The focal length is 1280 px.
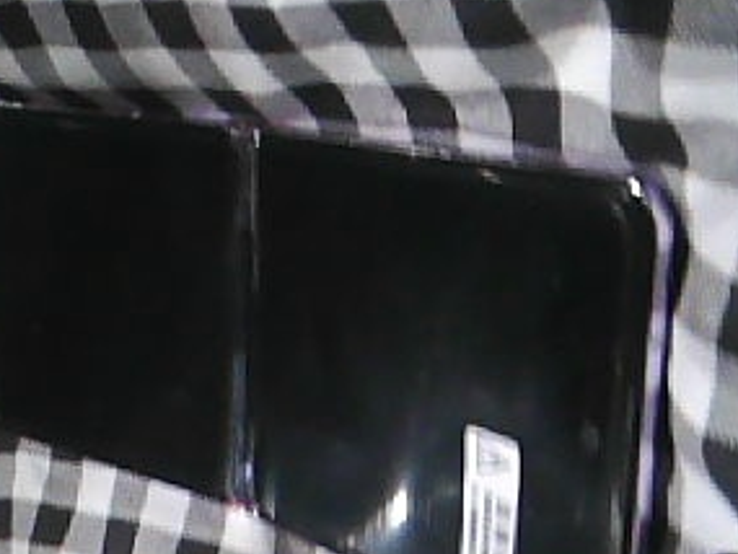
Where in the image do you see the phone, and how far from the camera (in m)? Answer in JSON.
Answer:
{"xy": [306, 379], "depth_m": 0.233}

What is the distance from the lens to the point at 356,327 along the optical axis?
0.222 meters

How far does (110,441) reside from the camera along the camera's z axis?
0.272 meters

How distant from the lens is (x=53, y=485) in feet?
0.941

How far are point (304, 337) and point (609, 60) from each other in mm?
81

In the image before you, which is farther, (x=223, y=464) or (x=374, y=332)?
(x=223, y=464)

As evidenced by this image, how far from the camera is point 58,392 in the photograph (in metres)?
0.278

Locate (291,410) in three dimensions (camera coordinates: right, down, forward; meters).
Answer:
(-0.014, 0.025, 0.238)

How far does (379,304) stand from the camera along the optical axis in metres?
0.218

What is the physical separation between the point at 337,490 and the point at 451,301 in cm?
4.8

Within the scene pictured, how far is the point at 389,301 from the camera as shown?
21.6 centimetres

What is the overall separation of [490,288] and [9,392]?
0.135 m

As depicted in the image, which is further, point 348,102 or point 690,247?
point 348,102

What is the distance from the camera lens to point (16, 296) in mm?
278

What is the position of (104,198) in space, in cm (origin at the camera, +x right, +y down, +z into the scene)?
(-5.3, -1.6, 25.5)

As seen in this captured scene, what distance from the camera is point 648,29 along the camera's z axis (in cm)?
16.7

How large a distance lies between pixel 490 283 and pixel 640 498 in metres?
0.039

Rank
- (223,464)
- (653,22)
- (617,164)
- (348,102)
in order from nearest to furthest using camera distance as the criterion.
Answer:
(653,22)
(617,164)
(348,102)
(223,464)
